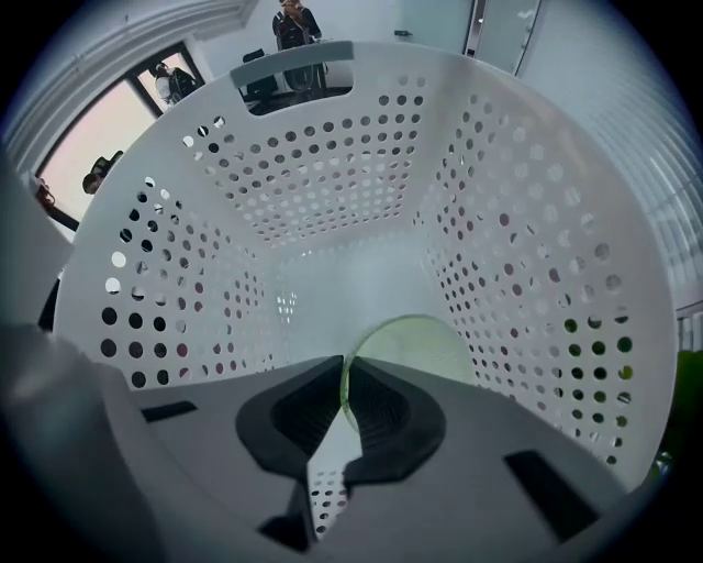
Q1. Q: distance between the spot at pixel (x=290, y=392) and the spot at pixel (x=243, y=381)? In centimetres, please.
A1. Approximately 2.7 cm.

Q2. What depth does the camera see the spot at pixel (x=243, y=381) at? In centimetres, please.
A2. Approximately 7.0 cm.

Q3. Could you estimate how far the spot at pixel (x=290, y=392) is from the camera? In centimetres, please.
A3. Approximately 6.8 cm.

